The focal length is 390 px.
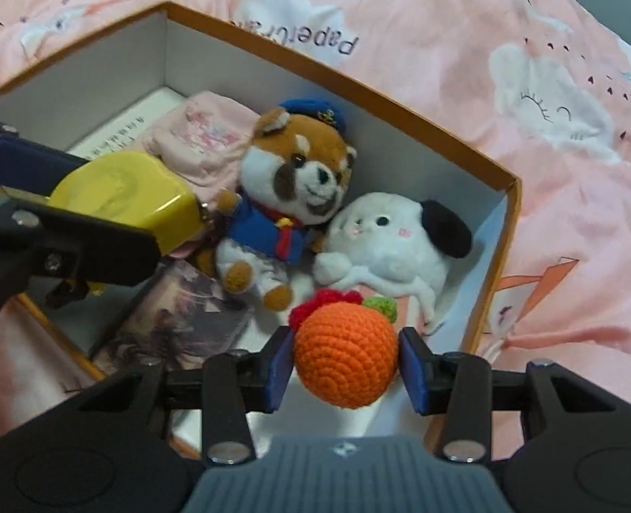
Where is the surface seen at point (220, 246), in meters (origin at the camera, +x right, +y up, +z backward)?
(-0.058, 0.006, -0.242)

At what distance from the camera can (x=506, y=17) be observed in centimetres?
40.4

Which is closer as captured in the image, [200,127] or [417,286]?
[417,286]

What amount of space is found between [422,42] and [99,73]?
299mm

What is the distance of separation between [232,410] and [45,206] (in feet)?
0.232

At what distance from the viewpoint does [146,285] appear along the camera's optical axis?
228 mm

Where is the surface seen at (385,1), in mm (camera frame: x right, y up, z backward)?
(69, 269, -360)

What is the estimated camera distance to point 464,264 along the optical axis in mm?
233

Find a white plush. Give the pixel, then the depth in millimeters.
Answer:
(395, 244), 225 millimeters

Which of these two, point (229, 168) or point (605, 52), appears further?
point (605, 52)

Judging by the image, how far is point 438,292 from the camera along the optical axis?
9.11 inches

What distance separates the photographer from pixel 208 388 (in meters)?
0.081

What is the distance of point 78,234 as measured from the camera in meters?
0.094

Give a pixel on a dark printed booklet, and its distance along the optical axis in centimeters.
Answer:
(183, 320), 22.7 centimeters

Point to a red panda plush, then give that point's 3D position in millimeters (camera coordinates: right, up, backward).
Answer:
(294, 196), at (-12, 34, -228)

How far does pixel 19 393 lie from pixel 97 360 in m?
0.079

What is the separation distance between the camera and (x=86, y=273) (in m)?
0.100

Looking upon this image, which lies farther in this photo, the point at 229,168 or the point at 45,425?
the point at 229,168

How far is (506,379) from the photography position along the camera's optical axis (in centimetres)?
8.7

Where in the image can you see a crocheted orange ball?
[346,355]

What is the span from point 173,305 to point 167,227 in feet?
0.389
